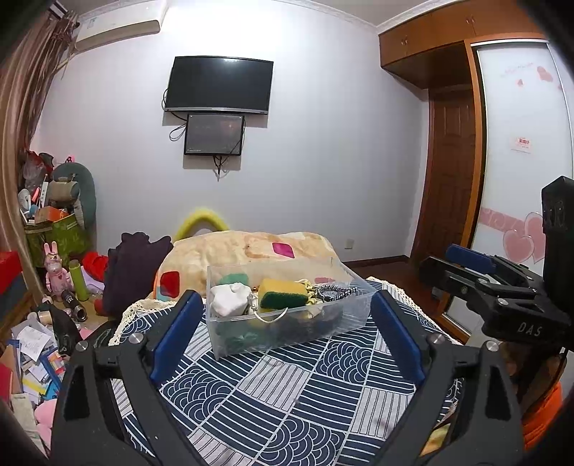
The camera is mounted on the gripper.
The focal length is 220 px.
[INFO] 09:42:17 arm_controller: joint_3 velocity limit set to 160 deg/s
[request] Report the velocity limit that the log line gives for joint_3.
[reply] 160 deg/s
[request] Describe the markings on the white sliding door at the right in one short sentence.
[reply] It is decorated with pink and red hearts.
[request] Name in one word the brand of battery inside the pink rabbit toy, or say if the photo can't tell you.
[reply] Unknown
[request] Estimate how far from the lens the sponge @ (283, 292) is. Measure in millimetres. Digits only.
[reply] 280
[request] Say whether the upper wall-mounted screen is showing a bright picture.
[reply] No, the upper screen is dark.
